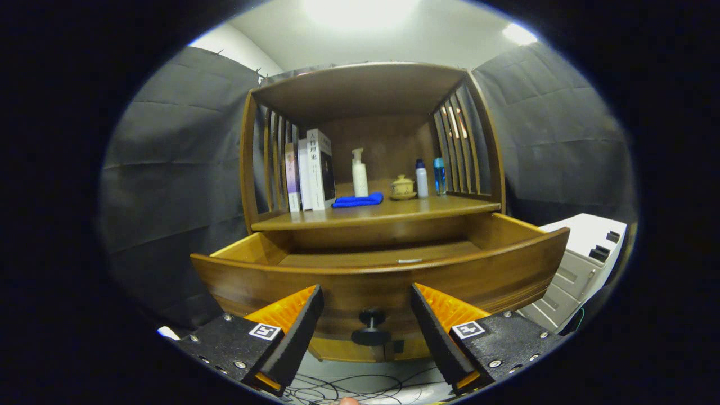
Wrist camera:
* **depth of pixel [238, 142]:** 78.9 centimeters
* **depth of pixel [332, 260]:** 42.4 centimeters
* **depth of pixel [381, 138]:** 63.0 centimeters
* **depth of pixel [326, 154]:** 57.1 centimeters
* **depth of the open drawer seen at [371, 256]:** 42.5 centimeters
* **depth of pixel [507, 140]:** 79.6 centimeters
